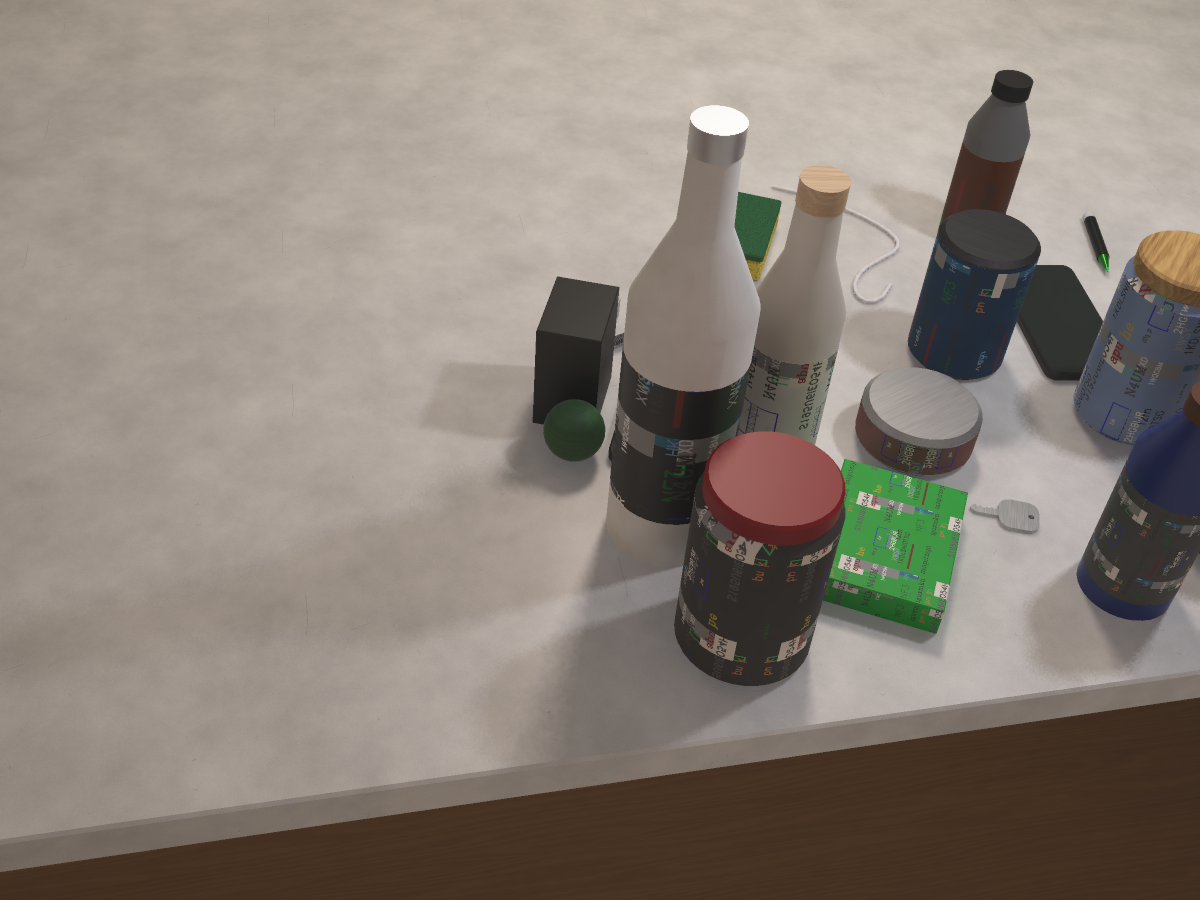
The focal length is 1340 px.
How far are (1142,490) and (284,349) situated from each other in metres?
0.60

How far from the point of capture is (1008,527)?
0.91 meters

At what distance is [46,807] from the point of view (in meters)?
0.71

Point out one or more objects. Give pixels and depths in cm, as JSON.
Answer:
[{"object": "can", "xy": [918, 421], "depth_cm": 93.2}]

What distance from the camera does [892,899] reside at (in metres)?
1.45

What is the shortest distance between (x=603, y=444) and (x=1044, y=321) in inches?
15.22

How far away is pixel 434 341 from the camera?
1.02 metres

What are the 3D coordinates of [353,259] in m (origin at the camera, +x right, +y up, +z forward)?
(-0.199, 0.154, 1.085)

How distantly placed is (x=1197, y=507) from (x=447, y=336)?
53.6cm

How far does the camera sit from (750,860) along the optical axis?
1.47m

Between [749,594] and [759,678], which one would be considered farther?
[759,678]

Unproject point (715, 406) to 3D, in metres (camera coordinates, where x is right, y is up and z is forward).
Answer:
(0.067, 0.025, 0.774)

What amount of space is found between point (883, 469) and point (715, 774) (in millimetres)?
730

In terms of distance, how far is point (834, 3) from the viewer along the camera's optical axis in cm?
148.9

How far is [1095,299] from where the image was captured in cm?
111.1

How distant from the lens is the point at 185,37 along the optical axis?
4.387ft

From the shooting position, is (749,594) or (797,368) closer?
(749,594)

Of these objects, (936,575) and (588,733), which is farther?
(936,575)
